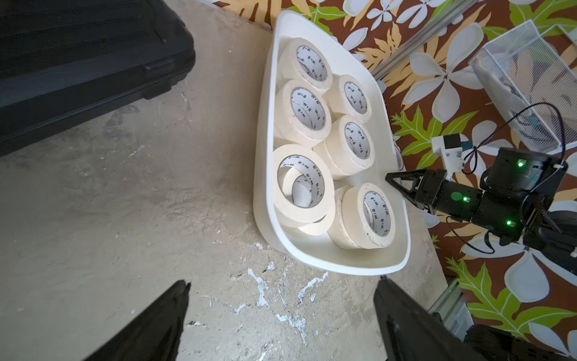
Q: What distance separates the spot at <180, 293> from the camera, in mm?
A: 87 millimeters.
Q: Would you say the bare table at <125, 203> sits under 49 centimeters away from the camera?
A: Yes.
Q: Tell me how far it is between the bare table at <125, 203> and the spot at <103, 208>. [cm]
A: 1.9 centimeters.
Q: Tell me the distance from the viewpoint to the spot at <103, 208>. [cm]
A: 22.3 centimeters.
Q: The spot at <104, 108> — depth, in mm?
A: 232 millimeters.
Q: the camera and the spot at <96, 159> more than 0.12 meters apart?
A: Yes.
